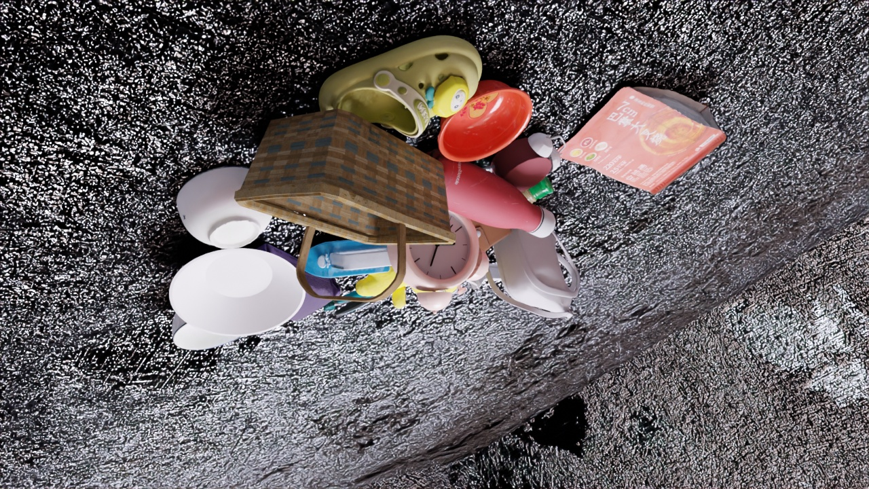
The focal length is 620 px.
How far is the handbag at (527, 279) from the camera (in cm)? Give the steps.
Edge pixels: (486, 275), (579, 275)
Real size across the line of sight ≈ 16.7 cm
Apparent size = 579 - 486 = 93 px
Depth = focal length × real size / apparent size = 620 × 16.7 / 93 = 111.3 cm
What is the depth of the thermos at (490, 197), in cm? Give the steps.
Edge pixels: (444, 179), (555, 227)
Real size across the line of sight ≈ 17.5 cm
Apparent size = √((555 - 444)² + (227 - 179)²) = 121 px
Depth = focal length × real size / apparent size = 620 × 17.5 / 121 = 89.7 cm
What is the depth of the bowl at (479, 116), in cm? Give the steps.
Edge pixels: (518, 88), (450, 160)
Real size across the line of sight ≈ 12.6 cm
Apparent size = √((518 - 450)² + (160 - 88)²) = 99 px
Depth = focal length × real size / apparent size = 620 × 12.6 / 99 = 78.9 cm
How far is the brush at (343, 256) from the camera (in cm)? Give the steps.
Edge pixels: (306, 263), (388, 256)
Real size across the line of sight ≈ 12.5 cm
Apparent size = √((388 - 306)² + (263 - 256)²) = 82 px
Depth = focal length × real size / apparent size = 620 × 12.5 / 82 = 94.5 cm
